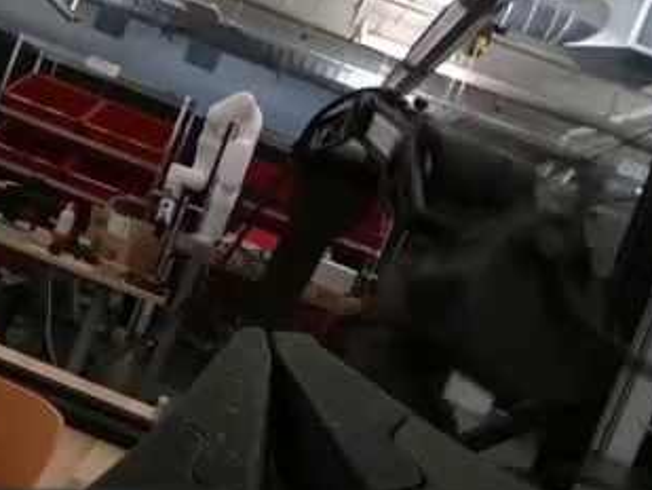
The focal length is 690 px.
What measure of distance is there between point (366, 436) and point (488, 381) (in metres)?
0.228

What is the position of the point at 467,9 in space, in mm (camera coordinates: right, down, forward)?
(647, -1108, 3354)

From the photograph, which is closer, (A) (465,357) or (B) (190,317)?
(A) (465,357)

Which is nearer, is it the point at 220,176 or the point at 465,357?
the point at 465,357

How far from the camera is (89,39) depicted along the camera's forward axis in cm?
474.6

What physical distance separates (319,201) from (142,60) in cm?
459.3

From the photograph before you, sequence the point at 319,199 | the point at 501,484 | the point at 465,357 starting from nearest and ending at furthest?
1. the point at 501,484
2. the point at 465,357
3. the point at 319,199

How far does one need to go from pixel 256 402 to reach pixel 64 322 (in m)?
3.244

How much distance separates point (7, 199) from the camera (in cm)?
317.6

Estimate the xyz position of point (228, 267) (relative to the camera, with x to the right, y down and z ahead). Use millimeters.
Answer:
(-409, 92, 2819)

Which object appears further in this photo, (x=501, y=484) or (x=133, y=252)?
(x=133, y=252)

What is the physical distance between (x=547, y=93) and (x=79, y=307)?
323.3 cm

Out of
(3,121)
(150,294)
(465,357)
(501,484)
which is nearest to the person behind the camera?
(501,484)

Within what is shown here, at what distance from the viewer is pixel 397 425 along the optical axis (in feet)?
0.247

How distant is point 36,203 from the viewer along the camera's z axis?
3179 mm

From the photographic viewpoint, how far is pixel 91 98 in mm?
4086

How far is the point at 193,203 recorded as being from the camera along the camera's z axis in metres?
2.879

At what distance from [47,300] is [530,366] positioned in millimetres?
3009

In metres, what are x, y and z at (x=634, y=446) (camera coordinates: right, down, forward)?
(2.058, 1.371, 5.021)

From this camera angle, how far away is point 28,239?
275.1 centimetres

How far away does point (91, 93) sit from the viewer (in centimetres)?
410.1

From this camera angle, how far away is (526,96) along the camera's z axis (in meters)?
4.645
